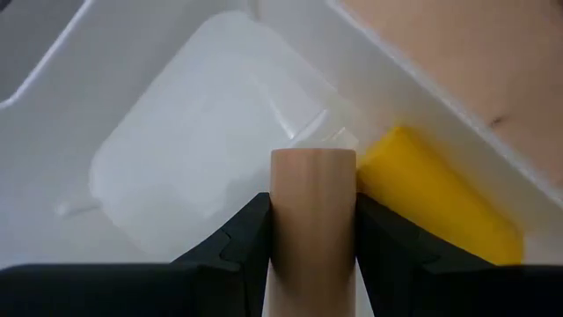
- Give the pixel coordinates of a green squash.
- This photo doesn't show any green squash.
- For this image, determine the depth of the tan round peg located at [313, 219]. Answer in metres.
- 0.085 m
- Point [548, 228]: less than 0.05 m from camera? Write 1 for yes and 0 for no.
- 0
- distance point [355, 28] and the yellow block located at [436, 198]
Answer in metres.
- 0.079 m
